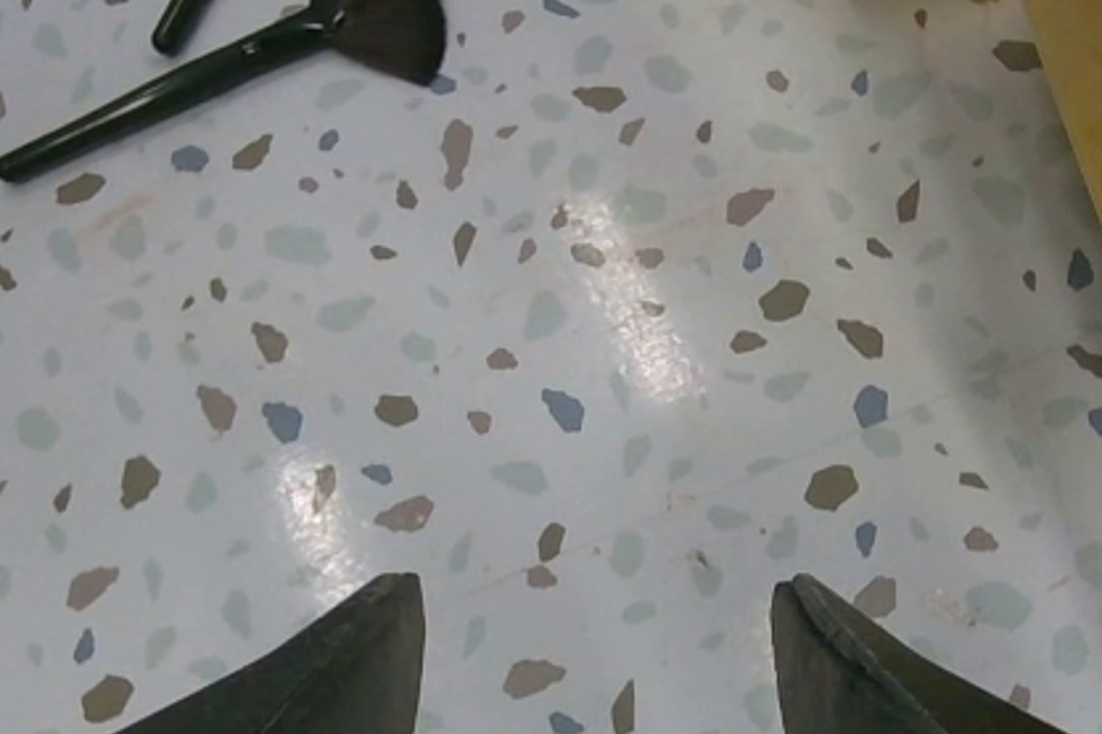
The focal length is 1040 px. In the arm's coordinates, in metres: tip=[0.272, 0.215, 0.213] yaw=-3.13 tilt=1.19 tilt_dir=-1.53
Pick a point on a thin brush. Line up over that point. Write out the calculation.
Thin brush: at (373, 11)
Spot straight below the gripper: (643, 721)
Gap right in the image ≈ -0.103 m
Gap up in the image ≈ 0.274 m
Image right, in the arm's axes = (cos(yaw), sin(yaw)) = (cos(-3.13), sin(-3.13)) = (-1.000, -0.012)
Image up, in the arm's axes = (-sin(yaw), cos(yaw)) = (0.012, -1.000)
Move = gap right × image right + gap up × image up = -0.103 × (-1.000, -0.012) + 0.274 × (0.012, -1.000) = (0.106, -0.273) m
Target = tip + move = (0.272, 0.215) + (0.106, -0.273) = (0.378, -0.058) m
Length of the move = √(0.106² + (-0.273)²) = 0.293 m
Lined up before the move (within 0.02 m)? 0.293 ≥ 0.02, so no
